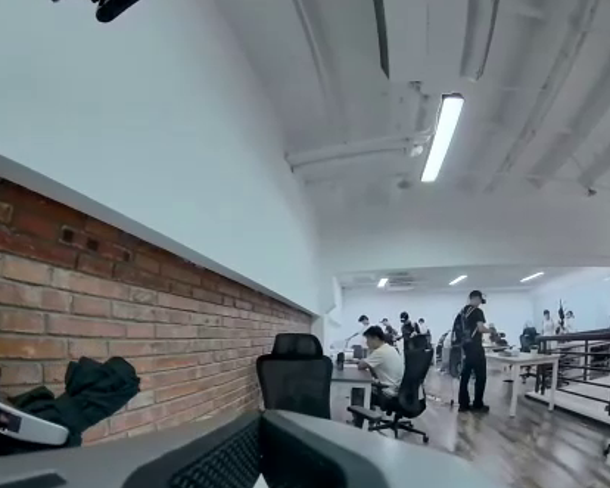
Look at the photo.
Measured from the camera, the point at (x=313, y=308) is 259.7 cm away.
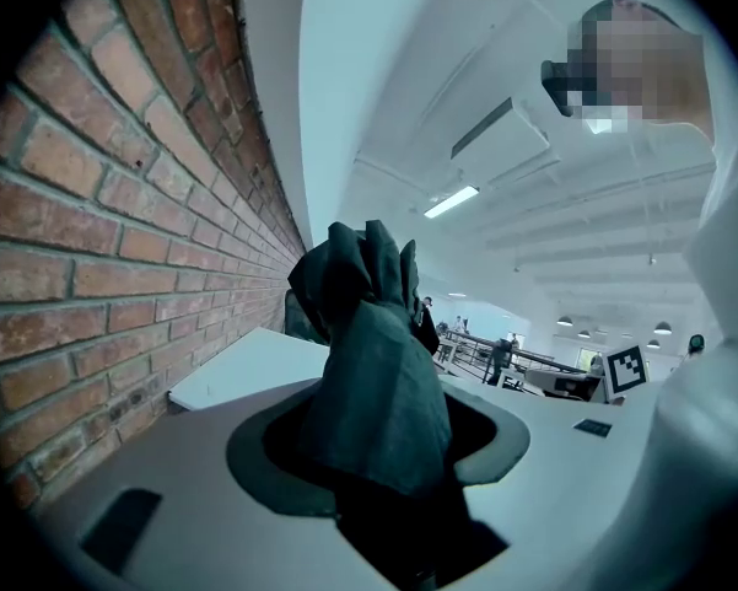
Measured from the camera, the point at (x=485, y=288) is 423.3 cm away.
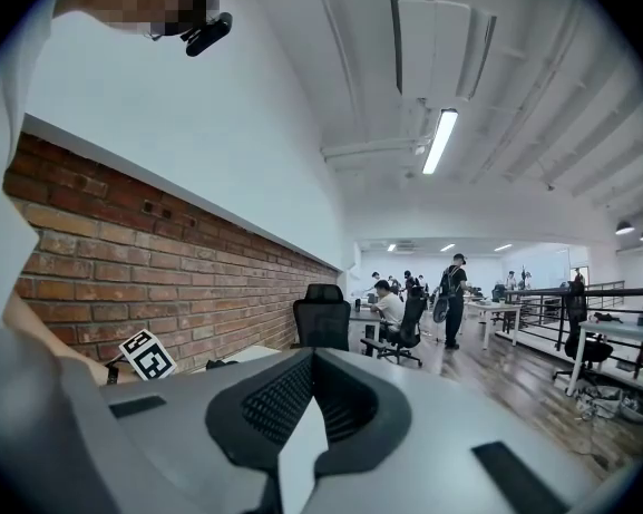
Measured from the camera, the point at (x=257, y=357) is 75.7 cm away.
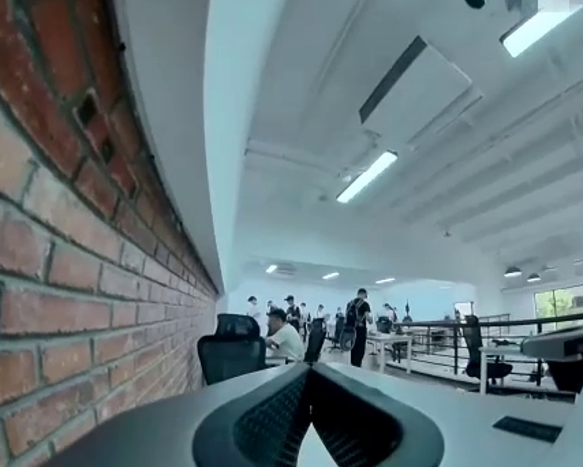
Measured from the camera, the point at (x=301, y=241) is 355.3 cm away.
